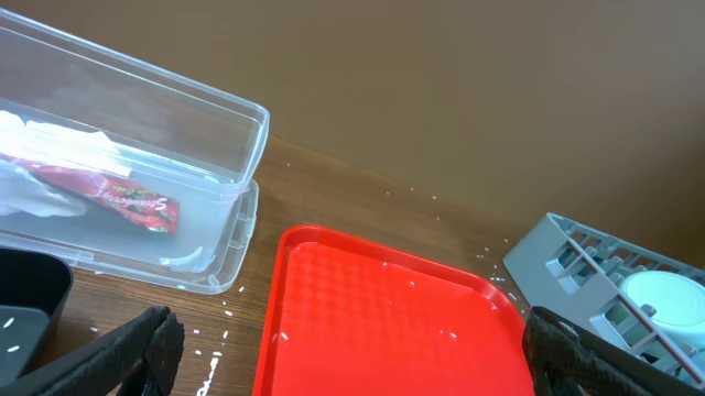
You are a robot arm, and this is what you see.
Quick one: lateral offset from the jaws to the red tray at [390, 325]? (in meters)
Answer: right 0.04 m
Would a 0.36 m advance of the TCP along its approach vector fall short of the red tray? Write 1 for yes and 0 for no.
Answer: 0
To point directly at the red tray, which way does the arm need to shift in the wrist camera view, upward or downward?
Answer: down
